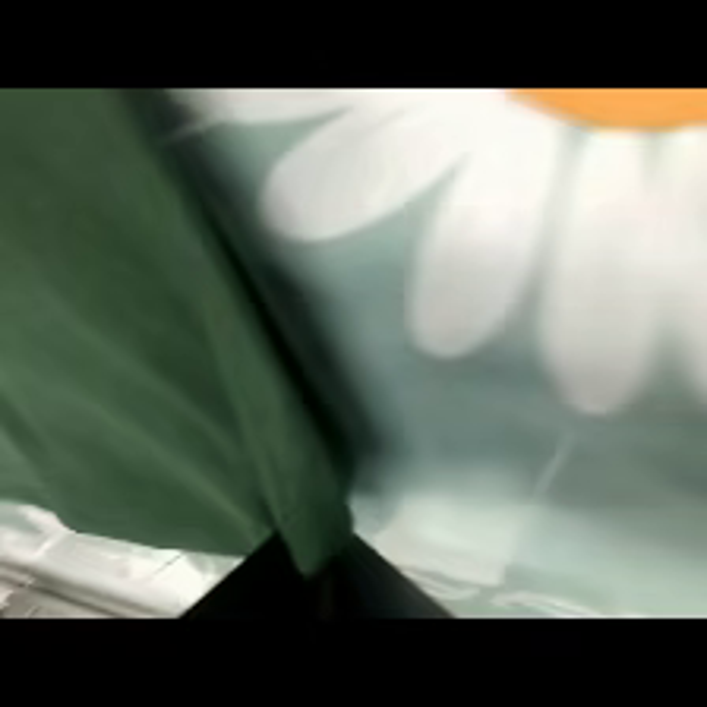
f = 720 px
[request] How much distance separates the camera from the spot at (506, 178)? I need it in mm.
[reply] 96
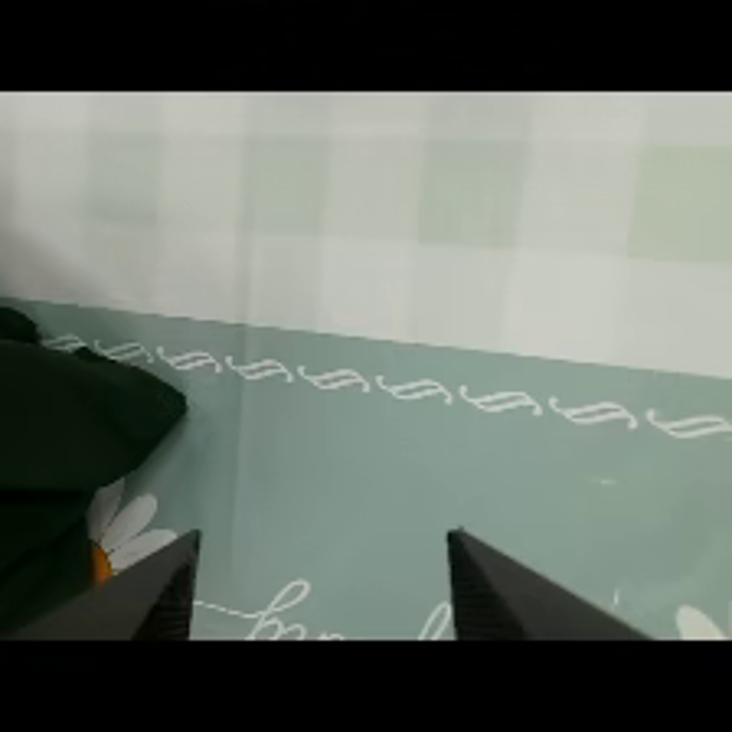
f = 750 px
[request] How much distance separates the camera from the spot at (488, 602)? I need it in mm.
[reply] 163
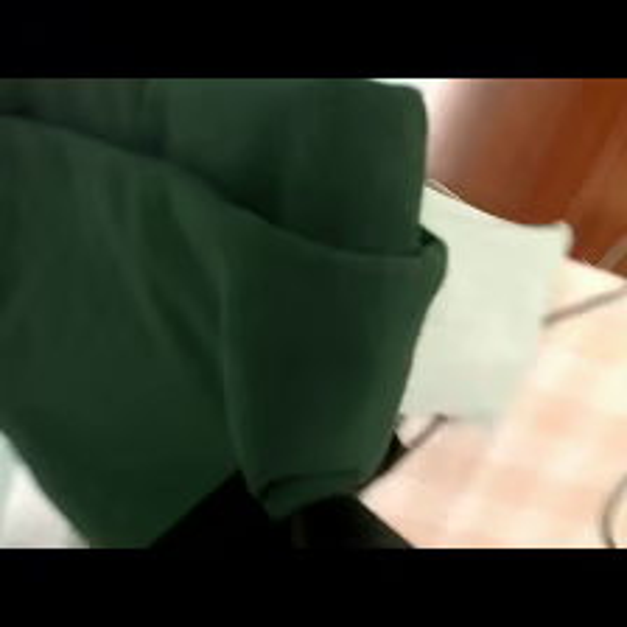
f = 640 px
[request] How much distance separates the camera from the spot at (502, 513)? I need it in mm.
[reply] 559
